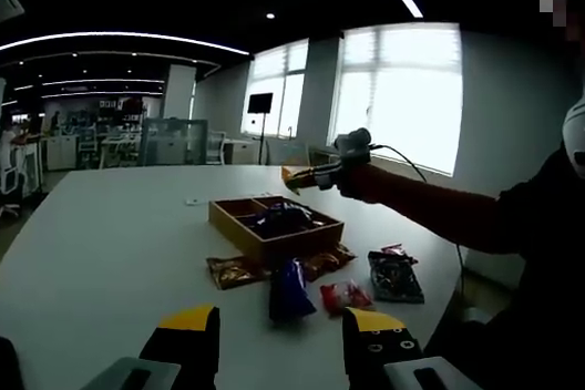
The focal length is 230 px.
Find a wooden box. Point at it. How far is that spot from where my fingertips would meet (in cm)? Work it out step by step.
Where the fingertips would meet: pixel (273, 292), depth: about 12.4 cm
Wooden box: pixel (228, 215), depth: about 42.2 cm
Ahead = object depth - fingertip depth = 42.2 - 12.4 = 29.8 cm
Right of the fingertips: about -8.7 cm
Down from the fingertips: about -2.6 cm
Total distance = sqrt(ahead^2 + right^2 + down^2) = sqrt(29.8^2 + (-8.7)^2 + (-2.6)^2) = 31.2 cm
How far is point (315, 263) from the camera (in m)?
0.357
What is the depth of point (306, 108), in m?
3.252
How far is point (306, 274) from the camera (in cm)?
34.0
